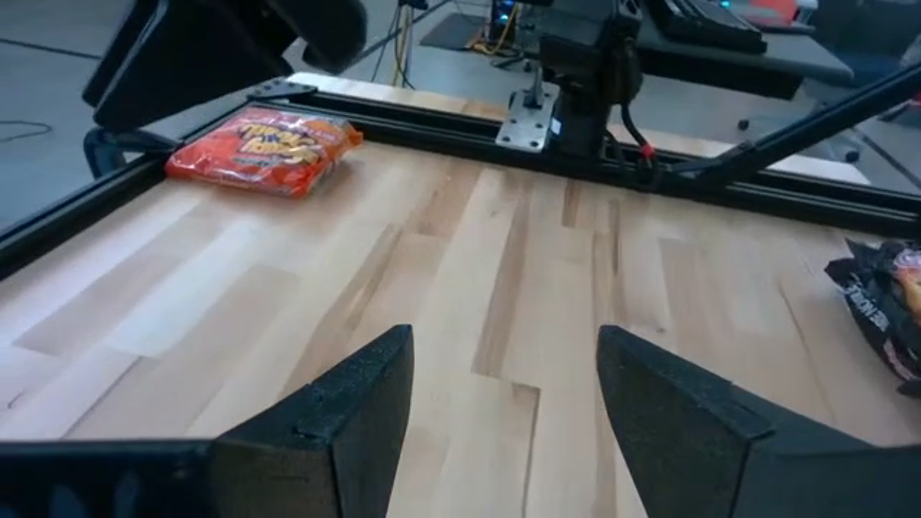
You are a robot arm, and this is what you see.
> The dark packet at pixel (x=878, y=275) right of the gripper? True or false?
true
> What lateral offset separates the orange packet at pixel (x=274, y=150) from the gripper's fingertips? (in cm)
18.2 centimeters left
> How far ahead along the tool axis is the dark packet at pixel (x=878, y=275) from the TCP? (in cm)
about 20.5 centimeters
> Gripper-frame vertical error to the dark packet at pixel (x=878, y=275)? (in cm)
6.3 centimeters down
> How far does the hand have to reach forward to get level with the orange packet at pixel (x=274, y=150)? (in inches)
about 12.9 inches
